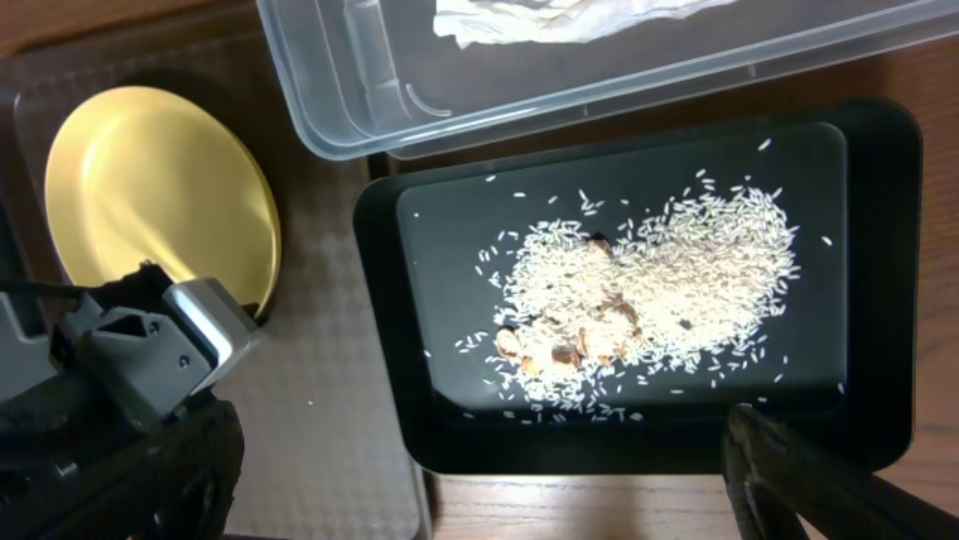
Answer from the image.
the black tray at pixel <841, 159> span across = 0.19 metres.
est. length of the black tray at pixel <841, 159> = 0.28 metres.
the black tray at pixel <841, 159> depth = 0.25 metres.
